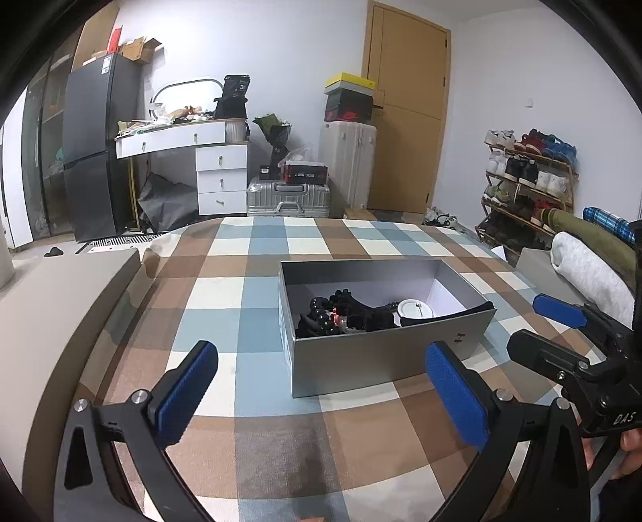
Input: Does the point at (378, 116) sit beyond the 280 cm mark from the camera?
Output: no
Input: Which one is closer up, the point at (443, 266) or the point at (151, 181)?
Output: the point at (443, 266)
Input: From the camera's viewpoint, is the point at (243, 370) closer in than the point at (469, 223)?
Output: yes
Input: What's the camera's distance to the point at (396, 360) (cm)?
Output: 17.5 cm
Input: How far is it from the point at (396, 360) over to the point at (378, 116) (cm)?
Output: 221.4 cm
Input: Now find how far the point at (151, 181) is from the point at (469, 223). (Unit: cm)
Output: 264.0 cm
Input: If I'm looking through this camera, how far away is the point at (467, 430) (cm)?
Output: 6.0 cm
